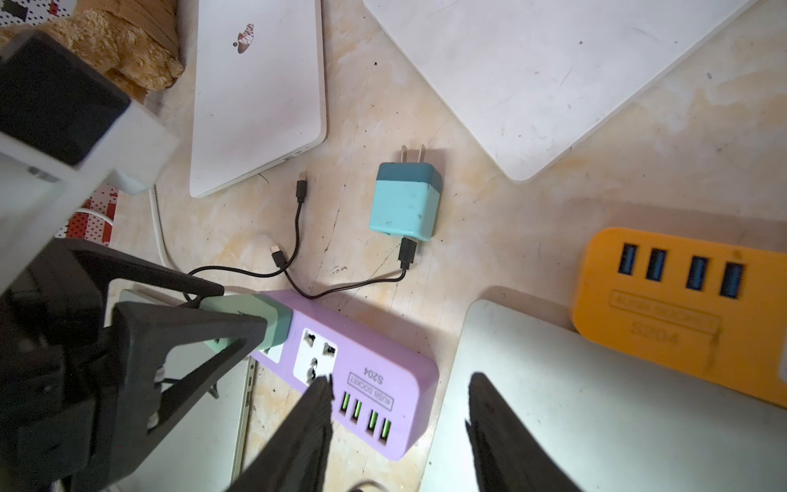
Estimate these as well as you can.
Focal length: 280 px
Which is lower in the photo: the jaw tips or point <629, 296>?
The jaw tips
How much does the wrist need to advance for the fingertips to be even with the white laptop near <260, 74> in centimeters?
27.4 centimetres
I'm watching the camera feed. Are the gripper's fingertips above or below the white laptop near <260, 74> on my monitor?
Below
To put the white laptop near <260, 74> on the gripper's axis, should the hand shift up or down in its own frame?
Up
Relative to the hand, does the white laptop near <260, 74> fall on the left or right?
Left
